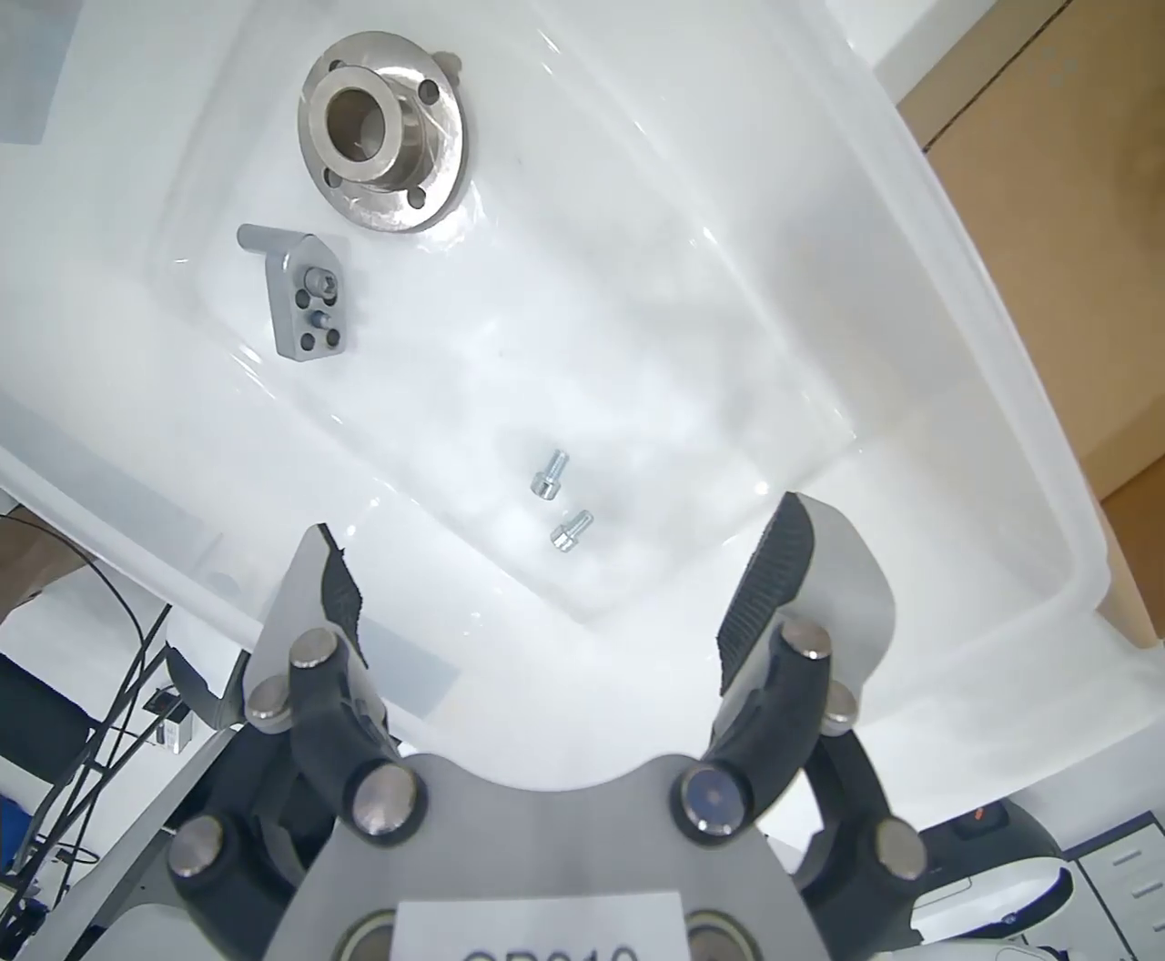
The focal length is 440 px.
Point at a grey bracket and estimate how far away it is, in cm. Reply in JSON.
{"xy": [305, 278], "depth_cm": 16.2}
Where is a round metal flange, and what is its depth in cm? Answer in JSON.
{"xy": [382, 121], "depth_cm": 14.0}
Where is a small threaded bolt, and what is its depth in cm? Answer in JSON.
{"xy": [564, 535], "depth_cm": 23.0}
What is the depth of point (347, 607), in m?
0.10
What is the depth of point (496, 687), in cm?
28.1
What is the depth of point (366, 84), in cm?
13.1
